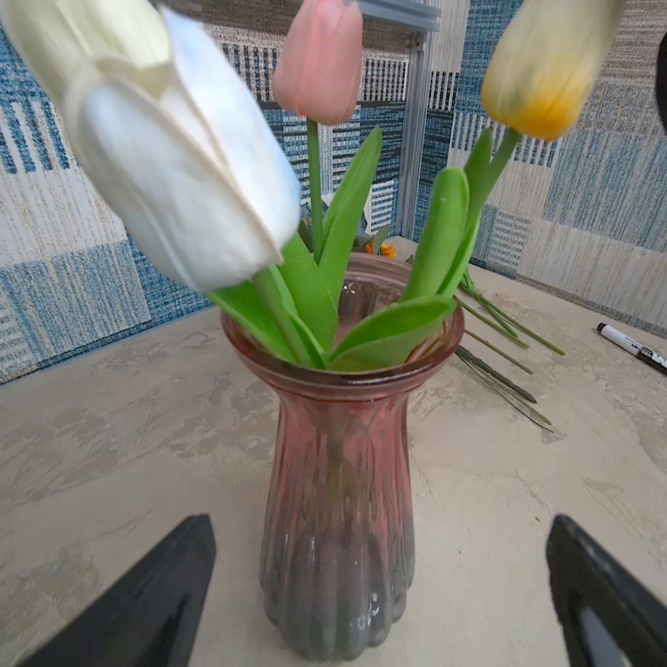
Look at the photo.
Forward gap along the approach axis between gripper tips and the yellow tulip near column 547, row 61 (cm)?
about 6.7 centimeters
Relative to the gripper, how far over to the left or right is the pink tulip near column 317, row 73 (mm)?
24 millimeters to the left
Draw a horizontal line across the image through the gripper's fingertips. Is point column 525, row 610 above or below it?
below
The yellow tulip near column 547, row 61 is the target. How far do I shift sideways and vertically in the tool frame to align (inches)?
1.9 inches to the right / 4.1 inches up
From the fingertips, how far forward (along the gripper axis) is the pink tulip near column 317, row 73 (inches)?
about 4.3 inches
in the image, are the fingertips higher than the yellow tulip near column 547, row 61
no
